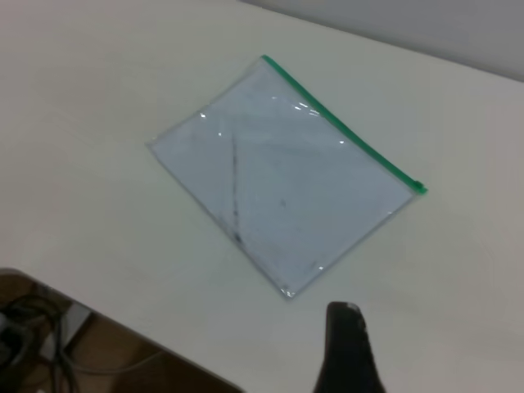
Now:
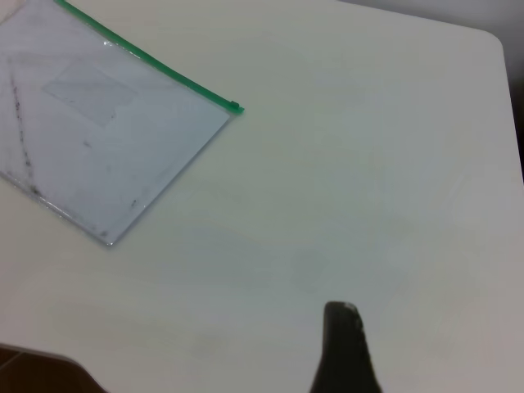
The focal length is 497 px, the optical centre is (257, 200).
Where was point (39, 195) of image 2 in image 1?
[240, 242]
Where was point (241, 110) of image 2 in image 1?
[425, 190]
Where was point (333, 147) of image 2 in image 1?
[515, 245]
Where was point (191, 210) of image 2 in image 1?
[363, 281]
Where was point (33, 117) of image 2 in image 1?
[245, 173]
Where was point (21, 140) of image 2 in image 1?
[233, 191]
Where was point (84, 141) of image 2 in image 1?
[281, 200]
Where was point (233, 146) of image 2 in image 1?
[412, 225]
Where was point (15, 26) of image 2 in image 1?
[241, 90]
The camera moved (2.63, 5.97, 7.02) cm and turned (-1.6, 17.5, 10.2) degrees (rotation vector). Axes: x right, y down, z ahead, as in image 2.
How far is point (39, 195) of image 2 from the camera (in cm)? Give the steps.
In image 1: (240, 242)
Lens distortion: small
Corrected for the turn = (240, 242) rotated by (1.6, -17.5, -10.2) degrees = (90, 247)
Disparity in y = 247 - 195 = 52 px
Pixels from centre = 247 - 200 = 47 px
Depth = (focal length · move down - pixels from centre · move ahead) / disparity = (497 · 5.97 - 47 · 7.02) / 52 = (2967.09 - 329.94) / 52 = 2637.15 / 52 = 50.7 cm
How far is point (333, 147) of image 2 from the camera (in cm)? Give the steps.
In image 1: (515, 245)
Lens distortion: small
Corrected for the turn = (515, 245) rotated by (1.6, -17.5, -10.2) degrees = (347, 198)
Disparity in y = 198 - 147 = 51 px
Pixels from centre = 198 - 200 = -2 px
Depth = (focal length · move down - pixels from centre · move ahead) / disparity = (497 · 5.97 - (-2) · 7.02) / 51 = (2967.09 - (-14.04)) / 51 = 2981.13 / 51 = 58.5 cm
